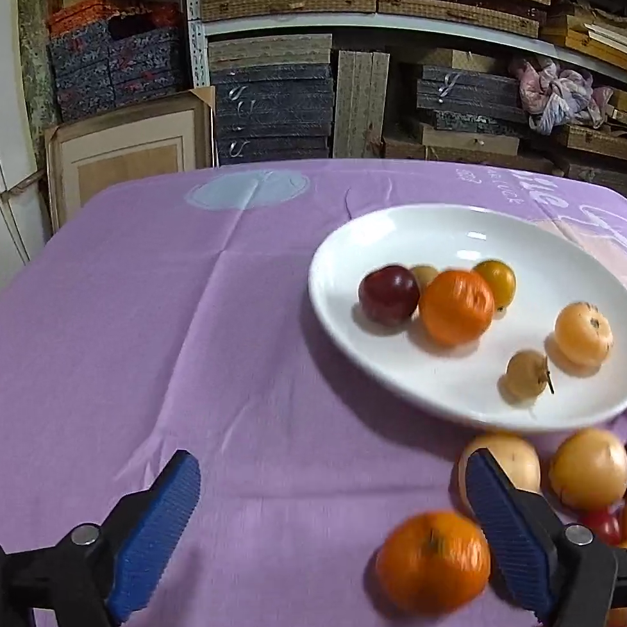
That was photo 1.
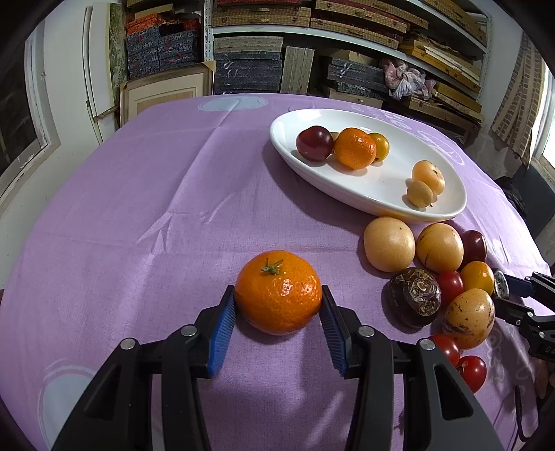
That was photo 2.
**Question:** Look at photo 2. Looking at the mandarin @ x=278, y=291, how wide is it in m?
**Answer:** It measures about 0.044 metres.

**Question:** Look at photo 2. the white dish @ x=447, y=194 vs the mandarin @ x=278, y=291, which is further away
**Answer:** The white dish is deeper.

